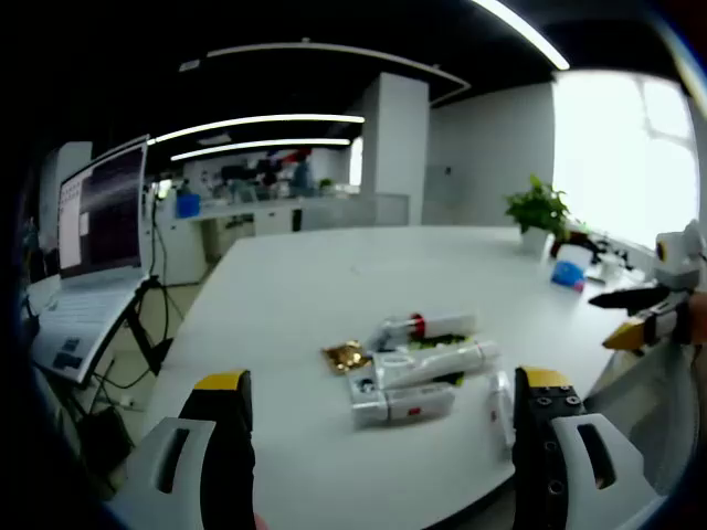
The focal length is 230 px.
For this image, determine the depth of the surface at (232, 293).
The surface at (232, 293) is at a depth of 19.8 in.
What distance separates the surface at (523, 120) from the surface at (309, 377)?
The distance of the surface at (523, 120) from the surface at (309, 377) is about 118.1 in.
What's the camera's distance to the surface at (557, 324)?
The surface at (557, 324) has a depth from the camera of 16.0 in.
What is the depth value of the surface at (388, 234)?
The camera is separated from the surface at (388, 234) by 43.8 in.
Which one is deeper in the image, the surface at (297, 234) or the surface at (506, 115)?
Of the surface at (506, 115) and the surface at (297, 234), the camera is farther from the surface at (506, 115).
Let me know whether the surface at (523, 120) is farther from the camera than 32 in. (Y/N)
Y
